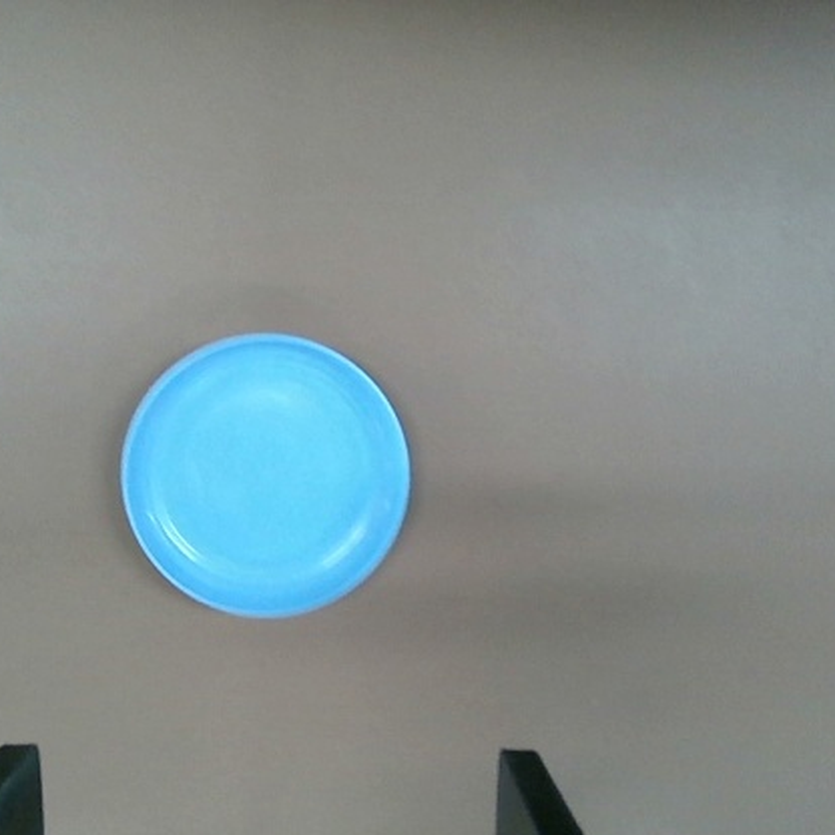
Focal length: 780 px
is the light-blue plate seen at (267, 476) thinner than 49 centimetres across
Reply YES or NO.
YES

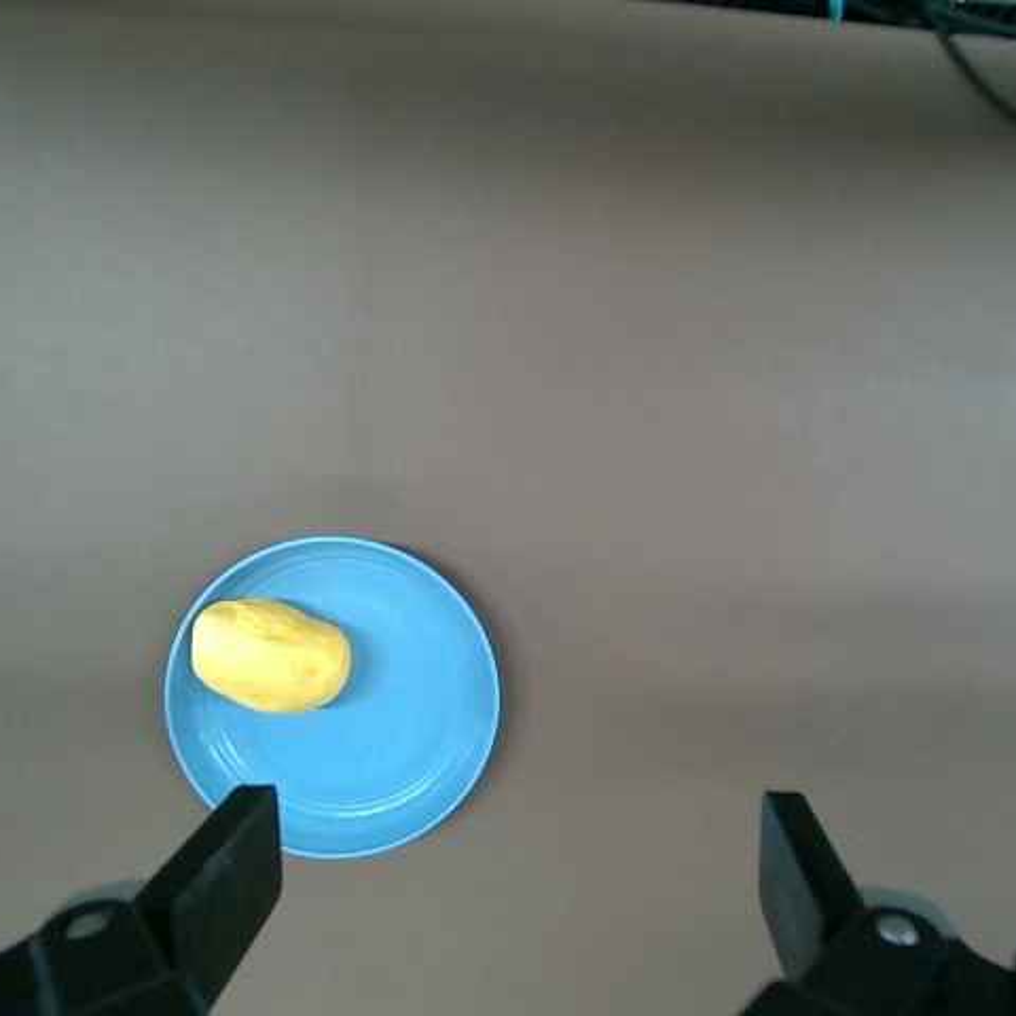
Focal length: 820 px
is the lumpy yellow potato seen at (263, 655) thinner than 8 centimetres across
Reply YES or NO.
YES

